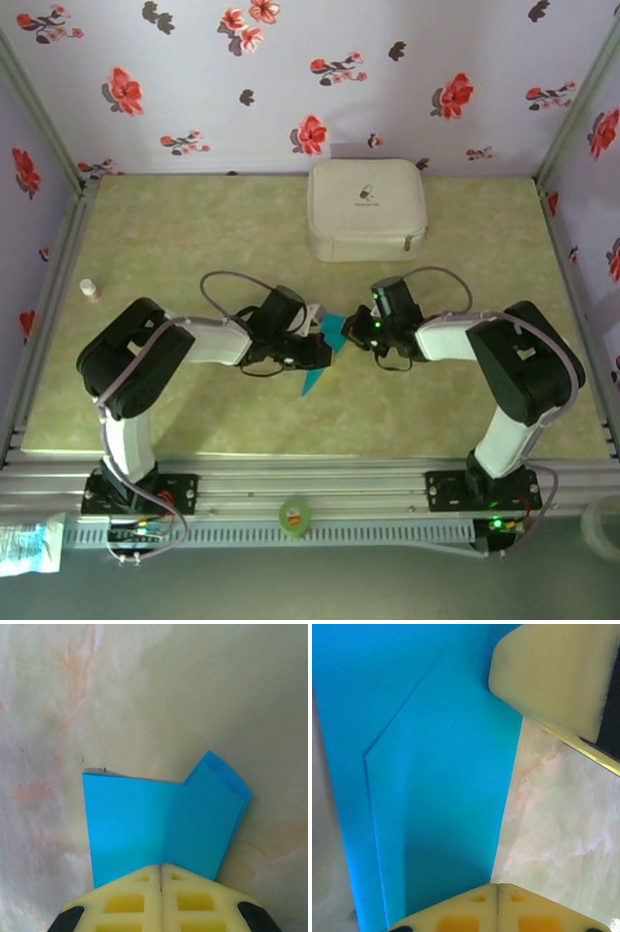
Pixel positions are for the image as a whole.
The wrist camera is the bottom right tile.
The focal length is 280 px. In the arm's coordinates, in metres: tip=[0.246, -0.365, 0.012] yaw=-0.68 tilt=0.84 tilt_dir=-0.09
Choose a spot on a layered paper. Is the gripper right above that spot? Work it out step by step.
Layered paper: pixel (438, 780)
Where the gripper would land: (493, 879)
Offset right in the image ≈ -0.025 m
Offset up in the image ≈ 0.035 m
Image right, in the arm's axes = (cos(yaw), sin(yaw)) = (cos(-0.68), sin(-0.68)) = (0.778, -0.629)
Image up, in the arm's axes = (-sin(yaw), cos(yaw)) = (0.629, 0.778)
Move = offset right × image right + offset up × image up = -0.025 × (0.778, -0.629) + 0.035 × (0.629, 0.778) = (0.003, 0.043) m
Target = tip + move = (0.246, -0.365) + (0.003, 0.043) = (0.249, -0.322) m
Distance to move = √(0.003² + 0.043²) = 0.043 m
Lined up (within 0.02 m)? 0.043 ≥ 0.02, so no
